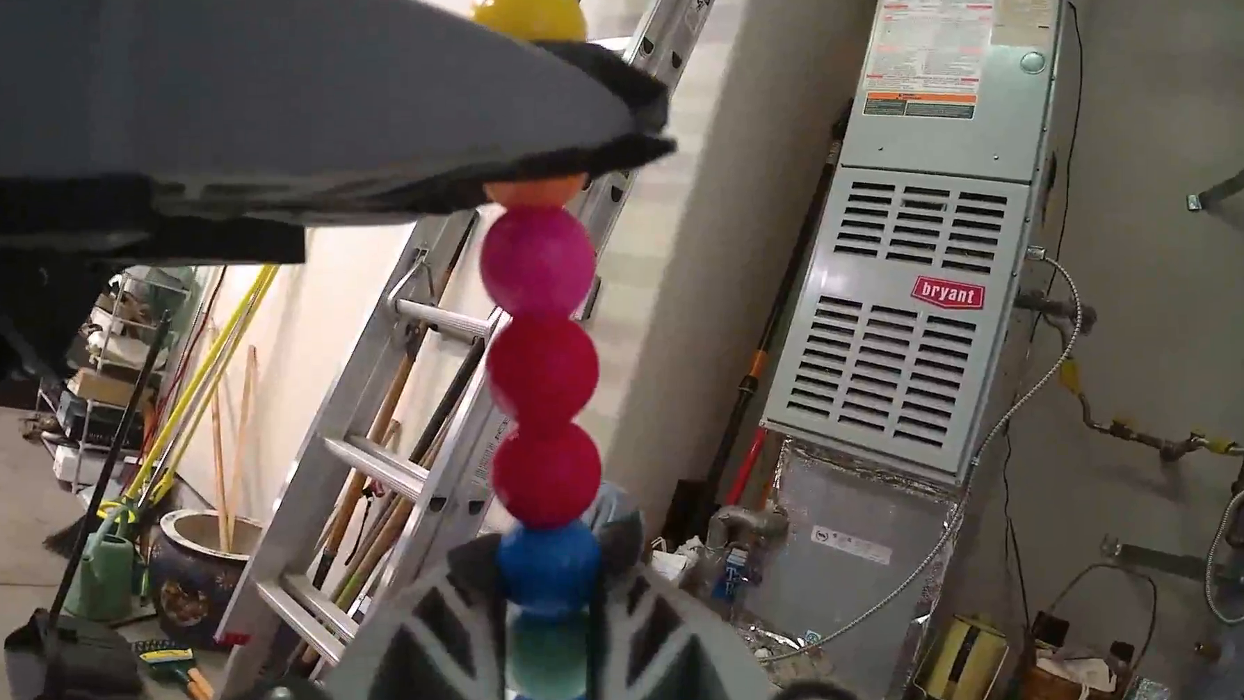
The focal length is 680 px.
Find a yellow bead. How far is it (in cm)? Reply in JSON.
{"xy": [528, 8], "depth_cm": 9.2}
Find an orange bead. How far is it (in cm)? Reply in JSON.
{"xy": [534, 191], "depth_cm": 9.7}
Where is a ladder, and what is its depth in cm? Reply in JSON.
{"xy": [441, 497], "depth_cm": 109.2}
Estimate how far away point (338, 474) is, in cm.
137.0
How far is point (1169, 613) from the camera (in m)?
1.195
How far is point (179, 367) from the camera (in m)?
2.511
